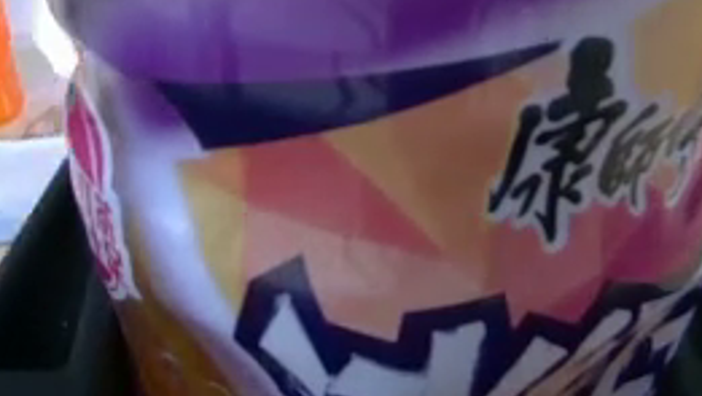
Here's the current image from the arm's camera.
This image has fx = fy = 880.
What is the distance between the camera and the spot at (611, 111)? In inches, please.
2.6 inches
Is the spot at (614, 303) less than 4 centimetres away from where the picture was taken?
no
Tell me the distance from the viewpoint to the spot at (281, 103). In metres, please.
0.062 metres
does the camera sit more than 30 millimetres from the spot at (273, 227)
yes
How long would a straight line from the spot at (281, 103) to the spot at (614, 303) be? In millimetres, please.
32 millimetres
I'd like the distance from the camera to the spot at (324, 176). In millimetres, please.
64 millimetres
